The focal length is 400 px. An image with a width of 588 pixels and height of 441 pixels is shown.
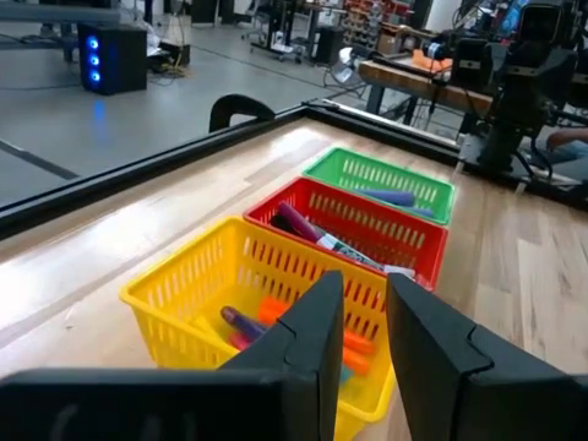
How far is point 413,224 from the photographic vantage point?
361 mm

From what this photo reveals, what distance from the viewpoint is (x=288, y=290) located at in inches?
12.05

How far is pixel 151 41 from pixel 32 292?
414.0 centimetres

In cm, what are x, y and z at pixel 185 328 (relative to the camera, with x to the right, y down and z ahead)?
(-5.5, 5.6, 20.9)

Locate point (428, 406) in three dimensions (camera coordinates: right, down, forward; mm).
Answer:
(25, 35, 72)

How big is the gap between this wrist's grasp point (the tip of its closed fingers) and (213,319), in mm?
194

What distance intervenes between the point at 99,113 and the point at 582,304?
124.33 inches

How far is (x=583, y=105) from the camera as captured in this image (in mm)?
444

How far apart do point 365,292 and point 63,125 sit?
2.861 metres

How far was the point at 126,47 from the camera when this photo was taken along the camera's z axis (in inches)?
130.98

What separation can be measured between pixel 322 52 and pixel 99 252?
4.357m

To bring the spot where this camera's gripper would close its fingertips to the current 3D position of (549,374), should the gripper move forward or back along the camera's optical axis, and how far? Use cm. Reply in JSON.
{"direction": "back", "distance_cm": 5.3}

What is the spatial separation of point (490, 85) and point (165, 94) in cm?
344.6

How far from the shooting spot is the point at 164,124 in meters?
2.950

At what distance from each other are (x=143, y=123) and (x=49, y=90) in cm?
86.7

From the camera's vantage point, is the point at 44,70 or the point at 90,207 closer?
the point at 90,207

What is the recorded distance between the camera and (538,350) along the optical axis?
0.980 feet

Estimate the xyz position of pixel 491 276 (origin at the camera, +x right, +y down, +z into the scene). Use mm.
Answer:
(200, 56, 381)

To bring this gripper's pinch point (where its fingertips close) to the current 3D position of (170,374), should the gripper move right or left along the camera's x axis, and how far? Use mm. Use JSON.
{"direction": "left", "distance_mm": 33}

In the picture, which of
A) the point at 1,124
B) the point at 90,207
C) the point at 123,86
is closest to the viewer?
the point at 90,207

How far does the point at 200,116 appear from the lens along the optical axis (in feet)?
10.495

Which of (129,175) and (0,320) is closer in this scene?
(0,320)

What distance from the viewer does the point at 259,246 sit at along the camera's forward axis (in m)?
0.306

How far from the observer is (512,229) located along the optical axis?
18.68 inches

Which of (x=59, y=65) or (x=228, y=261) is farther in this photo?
(x=59, y=65)

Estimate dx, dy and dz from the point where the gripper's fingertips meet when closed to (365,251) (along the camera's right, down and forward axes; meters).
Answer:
(0.049, 0.011, 0.279)

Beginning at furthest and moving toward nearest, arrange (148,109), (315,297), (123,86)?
(123,86) → (148,109) → (315,297)
